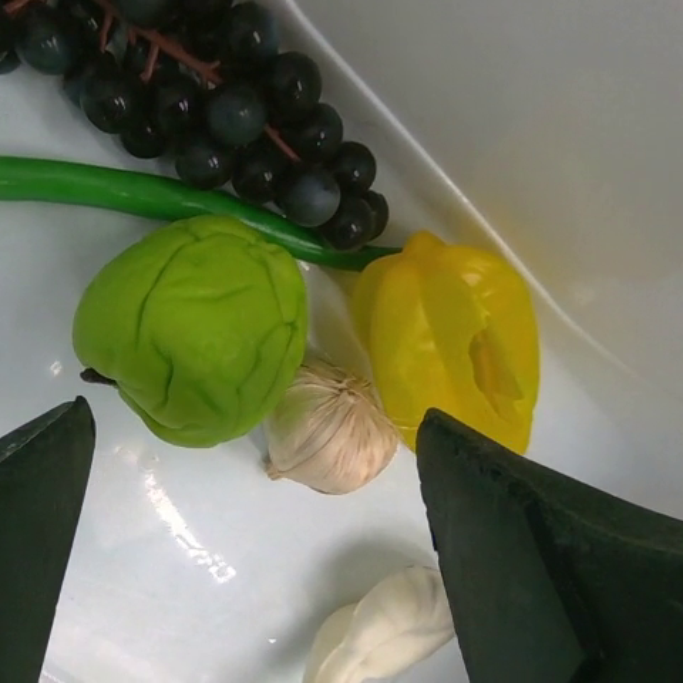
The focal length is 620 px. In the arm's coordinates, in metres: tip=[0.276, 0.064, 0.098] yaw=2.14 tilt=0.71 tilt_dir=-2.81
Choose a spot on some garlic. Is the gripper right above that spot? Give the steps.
Garlic: at (329, 430)
Where the gripper would land: (239, 404)
Offset right in the picture ≈ 0.032 m
Offset up in the picture ≈ -0.016 m
Picture right, in the arm's axes = (cos(yaw), sin(yaw)) = (cos(2.14), sin(2.14)) = (-0.539, 0.842)
Picture up, in the arm's axes = (-sin(yaw), cos(yaw)) = (-0.842, -0.539)
Move = offset right × picture right + offset up × picture up = 0.032 × (-0.539, 0.842) + (-0.016) × (-0.842, -0.539) = (-0.004, 0.036) m
Target = tip + move = (0.276, 0.064) + (-0.004, 0.036) = (0.272, 0.100) m
Length of the move = √((-0.004)² + 0.036²) = 0.036 m
Lined up (within 0.02 m)? 0.036 ≥ 0.02, so no
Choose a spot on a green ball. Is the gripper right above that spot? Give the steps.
Green ball: at (194, 330)
Where the gripper would land: (239, 404)
Offset right in the picture ≈ -0.012 m
Offset up in the picture ≈ 0.021 m
Picture right, in the arm's axes = (cos(yaw), sin(yaw)) = (cos(2.14), sin(2.14)) = (-0.539, 0.842)
Picture up, in the arm's axes = (-sin(yaw), cos(yaw)) = (-0.842, -0.539)
Move = offset right × picture right + offset up × picture up = -0.012 × (-0.539, 0.842) + 0.021 × (-0.842, -0.539) = (-0.011, -0.021) m
Target = tip + move = (0.276, 0.064) + (-0.011, -0.021) = (0.265, 0.043) m
Length of the move = √((-0.011)² + (-0.021)²) = 0.024 m
Lined up (within 0.02 m)? 0.024 ≥ 0.02, so no
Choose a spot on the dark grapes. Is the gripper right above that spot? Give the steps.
Dark grapes: at (208, 86)
Where the gripper would land: (239, 404)
Offset right in the picture ≈ -0.003 m
Offset up in the picture ≈ 0.088 m
Picture right, in the arm's axes = (cos(yaw), sin(yaw)) = (cos(2.14), sin(2.14)) = (-0.539, 0.842)
Picture up, in the arm's axes = (-sin(yaw), cos(yaw)) = (-0.842, -0.539)
Move = offset right × picture right + offset up × picture up = -0.003 × (-0.539, 0.842) + 0.088 × (-0.842, -0.539) = (-0.072, -0.050) m
Target = tip + move = (0.276, 0.064) + (-0.072, -0.050) = (0.204, 0.014) m
Length of the move = √((-0.072)² + (-0.050)²) = 0.088 m
Lined up (within 0.02 m)? 0.088 ≥ 0.02, so no
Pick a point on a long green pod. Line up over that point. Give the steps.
Long green pod: at (23, 177)
Where the gripper would land: (239, 404)
Offset right in the picture ≈ -0.060 m
Offset up in the picture ≈ 0.062 m
Picture right, in the arm's axes = (cos(yaw), sin(yaw)) = (cos(2.14), sin(2.14)) = (-0.539, 0.842)
Picture up, in the arm's axes = (-sin(yaw), cos(yaw)) = (-0.842, -0.539)
Move = offset right × picture right + offset up × picture up = -0.060 × (-0.539, 0.842) + 0.062 × (-0.842, -0.539) = (-0.020, -0.084) m
Target = tip + move = (0.276, 0.064) + (-0.020, -0.084) = (0.256, -0.020) m
Length of the move = √((-0.020)² + (-0.084)²) = 0.086 m
Lined up to begin with (within 0.02 m)? 0.086 ≥ 0.02, so no
